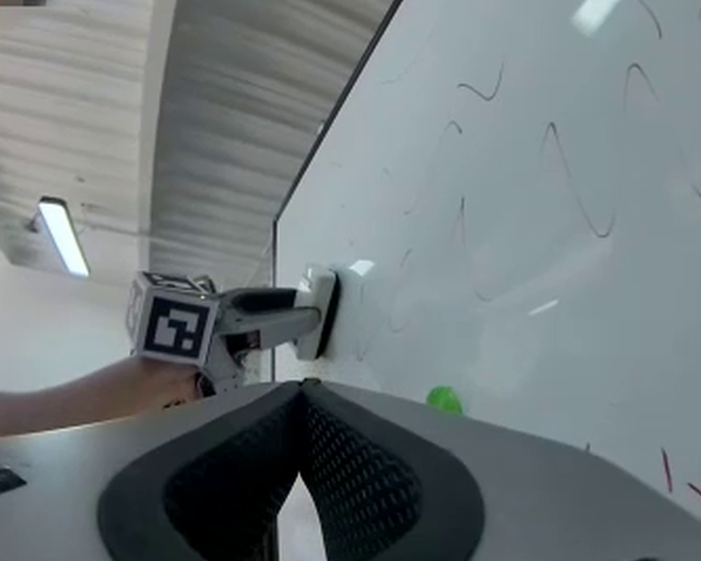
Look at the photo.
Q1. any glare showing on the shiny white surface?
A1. Yes, a few bright reflections

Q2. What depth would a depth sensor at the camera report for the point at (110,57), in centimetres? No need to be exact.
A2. 117 centimetres

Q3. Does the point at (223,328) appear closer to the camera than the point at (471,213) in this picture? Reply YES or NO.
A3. NO

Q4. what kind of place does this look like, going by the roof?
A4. It looks like an indoor space with a high, ribbed ceiling, like a workshop or warehouse.

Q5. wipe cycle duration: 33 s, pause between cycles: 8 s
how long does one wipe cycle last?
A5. 33 s

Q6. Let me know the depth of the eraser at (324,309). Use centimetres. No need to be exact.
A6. 37 centimetres

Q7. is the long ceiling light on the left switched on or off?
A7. Switched on

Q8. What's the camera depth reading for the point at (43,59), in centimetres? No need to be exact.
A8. 102 centimetres

